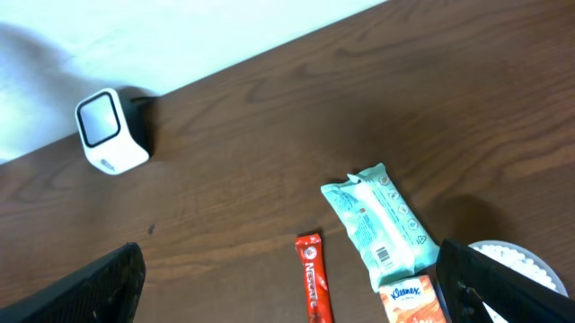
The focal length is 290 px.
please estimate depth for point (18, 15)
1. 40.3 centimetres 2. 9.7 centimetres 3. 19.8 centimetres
1
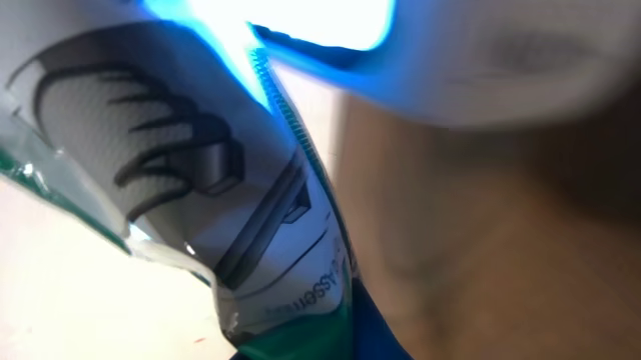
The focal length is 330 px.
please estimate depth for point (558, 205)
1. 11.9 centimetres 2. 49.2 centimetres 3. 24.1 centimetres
1
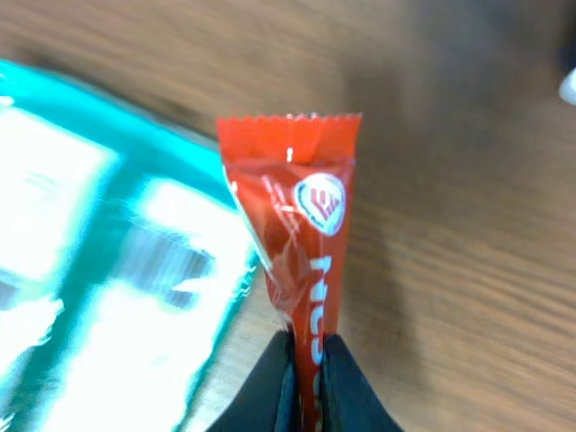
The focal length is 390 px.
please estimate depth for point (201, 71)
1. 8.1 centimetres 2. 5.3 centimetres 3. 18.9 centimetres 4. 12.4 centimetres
3
